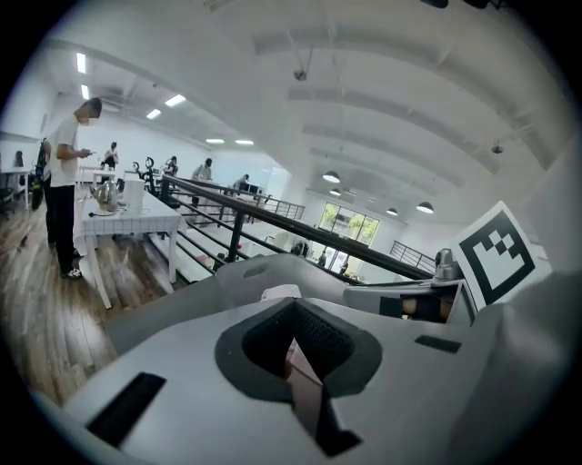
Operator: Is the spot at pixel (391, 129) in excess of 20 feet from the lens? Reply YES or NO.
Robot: NO.
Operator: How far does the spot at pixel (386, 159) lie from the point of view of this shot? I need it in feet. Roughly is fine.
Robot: 12 feet.
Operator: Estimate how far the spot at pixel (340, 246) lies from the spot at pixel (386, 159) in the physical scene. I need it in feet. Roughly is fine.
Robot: 16 feet.
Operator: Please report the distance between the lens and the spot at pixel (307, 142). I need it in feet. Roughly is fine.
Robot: 15 feet.
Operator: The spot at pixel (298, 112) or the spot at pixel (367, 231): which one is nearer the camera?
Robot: The spot at pixel (298, 112).
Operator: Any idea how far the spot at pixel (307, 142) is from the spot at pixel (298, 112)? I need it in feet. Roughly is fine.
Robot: 5 feet.
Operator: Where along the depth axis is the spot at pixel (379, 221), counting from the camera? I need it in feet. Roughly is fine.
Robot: 21 feet.
